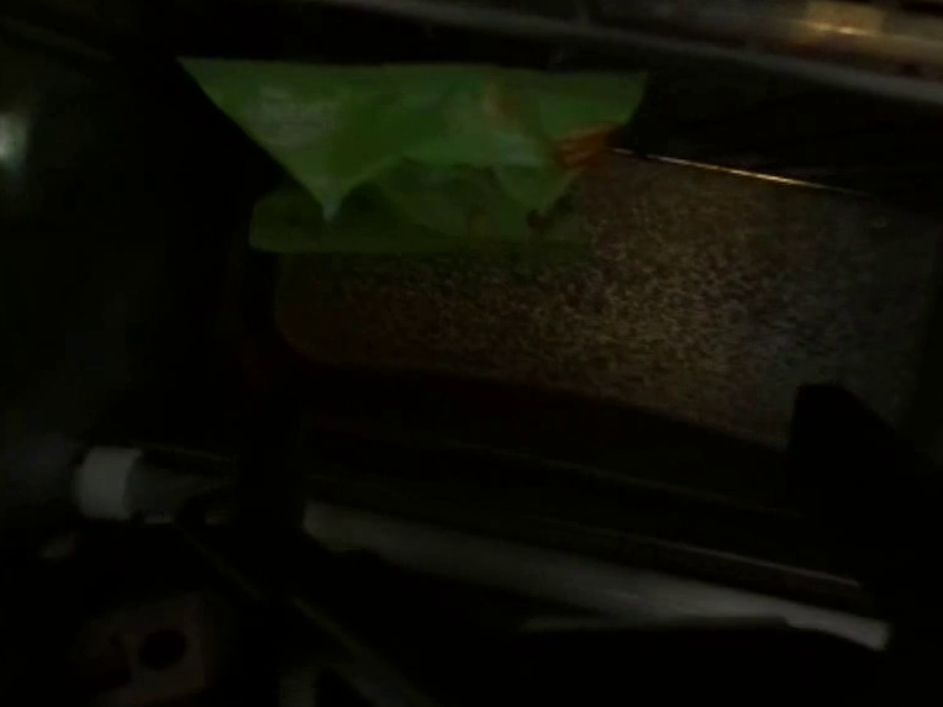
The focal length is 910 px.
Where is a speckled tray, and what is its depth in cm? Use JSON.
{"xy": [727, 294], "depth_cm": 30.8}
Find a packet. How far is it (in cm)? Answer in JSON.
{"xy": [406, 146], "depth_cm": 14.9}
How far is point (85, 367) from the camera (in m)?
0.188
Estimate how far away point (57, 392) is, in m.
0.176
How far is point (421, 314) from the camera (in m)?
0.310
